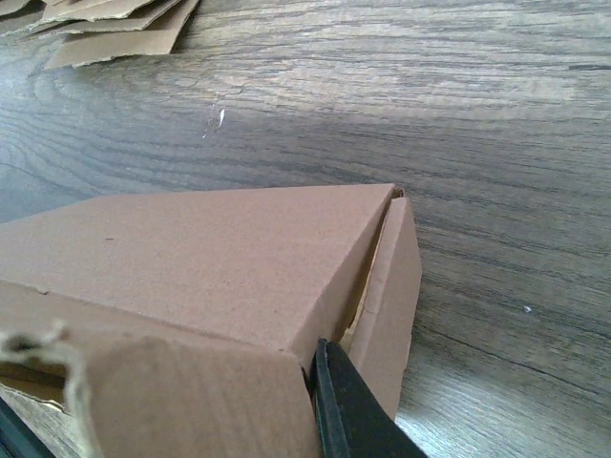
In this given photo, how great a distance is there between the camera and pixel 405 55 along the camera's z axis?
0.191 metres

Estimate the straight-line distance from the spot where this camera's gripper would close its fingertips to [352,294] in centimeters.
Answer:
2.1

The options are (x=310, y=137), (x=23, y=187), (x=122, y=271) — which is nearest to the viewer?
(x=122, y=271)

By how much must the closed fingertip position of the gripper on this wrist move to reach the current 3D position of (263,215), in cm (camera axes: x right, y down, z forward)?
(-1.6, -3.9, 3.7)

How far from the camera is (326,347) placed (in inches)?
3.35

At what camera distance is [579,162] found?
5.75 inches

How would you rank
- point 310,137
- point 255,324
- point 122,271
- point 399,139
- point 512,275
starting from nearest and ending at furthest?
point 255,324, point 122,271, point 512,275, point 399,139, point 310,137

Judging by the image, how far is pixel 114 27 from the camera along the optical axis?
0.255 m

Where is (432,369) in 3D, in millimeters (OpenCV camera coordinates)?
(55, 60, 158)

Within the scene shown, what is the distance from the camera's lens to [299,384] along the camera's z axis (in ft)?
0.222

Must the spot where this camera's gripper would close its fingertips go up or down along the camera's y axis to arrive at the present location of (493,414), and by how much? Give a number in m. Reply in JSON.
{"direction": "down", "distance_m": 0.038}

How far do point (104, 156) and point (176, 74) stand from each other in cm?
9.1

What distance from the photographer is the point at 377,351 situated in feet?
0.333

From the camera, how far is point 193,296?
84 mm

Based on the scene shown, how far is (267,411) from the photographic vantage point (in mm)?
61

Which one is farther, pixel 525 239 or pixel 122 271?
pixel 525 239

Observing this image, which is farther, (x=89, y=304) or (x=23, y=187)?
(x=23, y=187)

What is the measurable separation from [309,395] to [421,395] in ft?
0.352

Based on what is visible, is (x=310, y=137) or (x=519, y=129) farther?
(x=310, y=137)

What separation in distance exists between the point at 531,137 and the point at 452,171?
34 mm

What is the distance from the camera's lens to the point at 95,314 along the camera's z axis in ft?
0.258

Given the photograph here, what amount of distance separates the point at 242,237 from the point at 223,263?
18 mm

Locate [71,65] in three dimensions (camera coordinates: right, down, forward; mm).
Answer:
(-200, -141, 317)

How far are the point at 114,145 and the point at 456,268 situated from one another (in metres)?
0.272

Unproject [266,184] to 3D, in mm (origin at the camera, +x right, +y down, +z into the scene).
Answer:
(-21, -26, 218)

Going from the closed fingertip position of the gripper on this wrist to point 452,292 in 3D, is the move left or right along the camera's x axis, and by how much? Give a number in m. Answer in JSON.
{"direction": "right", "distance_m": 0.063}

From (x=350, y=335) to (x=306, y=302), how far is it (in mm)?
20
